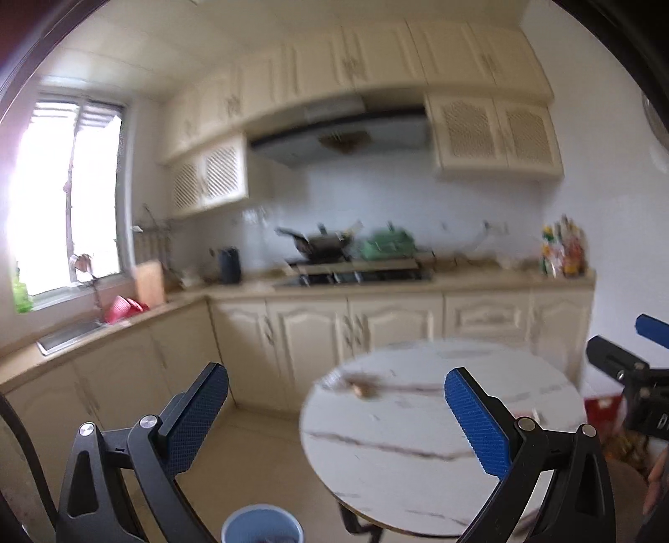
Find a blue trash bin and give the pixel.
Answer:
[262, 524]

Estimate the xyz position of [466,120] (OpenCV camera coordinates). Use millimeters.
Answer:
(733, -941, 1100)

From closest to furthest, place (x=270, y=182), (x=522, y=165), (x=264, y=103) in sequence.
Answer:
(x=522, y=165)
(x=264, y=103)
(x=270, y=182)

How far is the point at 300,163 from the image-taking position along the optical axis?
1749 mm

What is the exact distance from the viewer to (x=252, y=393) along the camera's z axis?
1569 millimetres

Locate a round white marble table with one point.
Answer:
(418, 443)

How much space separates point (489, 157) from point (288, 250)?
58.67 inches

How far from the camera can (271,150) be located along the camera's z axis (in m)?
1.46

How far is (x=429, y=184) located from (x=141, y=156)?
6.830 feet

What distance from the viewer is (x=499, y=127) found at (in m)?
1.05

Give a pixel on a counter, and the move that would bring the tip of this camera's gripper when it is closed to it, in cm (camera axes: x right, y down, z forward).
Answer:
[372, 288], offset (17.8, -4.5, 106.8)

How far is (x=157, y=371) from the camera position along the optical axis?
1.01 meters

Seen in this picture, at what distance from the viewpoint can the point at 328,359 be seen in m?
1.35

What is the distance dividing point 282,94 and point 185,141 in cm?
89.2

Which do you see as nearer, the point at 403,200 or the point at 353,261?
the point at 353,261

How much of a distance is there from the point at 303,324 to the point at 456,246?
1071 mm

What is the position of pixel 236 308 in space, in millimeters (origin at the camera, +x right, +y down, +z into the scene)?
(-561, 100, 1463)

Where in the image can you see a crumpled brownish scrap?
(363, 387)

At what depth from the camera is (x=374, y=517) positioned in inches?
7.41

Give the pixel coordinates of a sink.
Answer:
(71,334)

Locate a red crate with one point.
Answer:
(602,409)

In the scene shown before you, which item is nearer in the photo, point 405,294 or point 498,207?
point 405,294

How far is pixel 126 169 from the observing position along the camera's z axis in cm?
136.5
